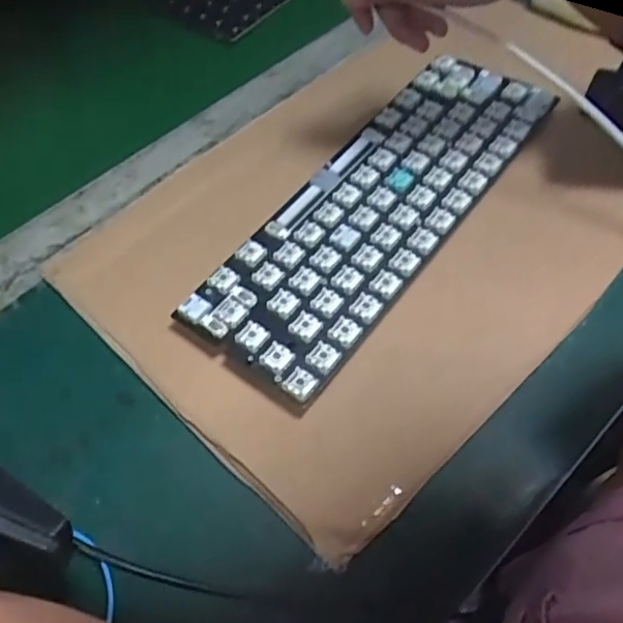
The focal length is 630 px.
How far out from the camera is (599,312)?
13.69 inches

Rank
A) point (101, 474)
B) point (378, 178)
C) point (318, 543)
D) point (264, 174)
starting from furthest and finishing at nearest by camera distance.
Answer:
1. point (264, 174)
2. point (378, 178)
3. point (101, 474)
4. point (318, 543)

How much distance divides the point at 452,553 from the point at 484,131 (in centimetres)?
26.3

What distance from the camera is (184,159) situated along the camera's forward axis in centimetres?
43.1

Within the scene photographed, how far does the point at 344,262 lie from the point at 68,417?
0.171 metres

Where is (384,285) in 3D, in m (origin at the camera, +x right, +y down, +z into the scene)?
(0.040, -0.015, 0.346)

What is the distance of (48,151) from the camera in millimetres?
779

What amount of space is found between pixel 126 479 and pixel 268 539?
0.259 ft

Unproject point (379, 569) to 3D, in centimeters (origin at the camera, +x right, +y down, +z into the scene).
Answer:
(3.0, 11.6, 28.2)

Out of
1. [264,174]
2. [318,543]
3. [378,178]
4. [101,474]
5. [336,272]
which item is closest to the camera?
[318,543]

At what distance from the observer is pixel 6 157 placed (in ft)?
2.641

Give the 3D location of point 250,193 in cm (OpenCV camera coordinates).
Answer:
(-4.1, -7.9, 42.2)

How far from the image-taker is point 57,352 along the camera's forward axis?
354mm

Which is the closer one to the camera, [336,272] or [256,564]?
[256,564]

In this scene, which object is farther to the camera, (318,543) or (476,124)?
(476,124)

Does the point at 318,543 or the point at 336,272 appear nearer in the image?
the point at 318,543

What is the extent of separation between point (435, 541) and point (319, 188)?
0.702 ft

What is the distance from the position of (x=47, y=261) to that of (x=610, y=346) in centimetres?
32.8

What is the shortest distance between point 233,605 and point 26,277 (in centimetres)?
23.1

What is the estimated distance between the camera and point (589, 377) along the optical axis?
1.088ft

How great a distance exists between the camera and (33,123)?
739 mm

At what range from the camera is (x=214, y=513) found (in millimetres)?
301

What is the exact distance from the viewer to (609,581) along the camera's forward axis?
9.31 inches
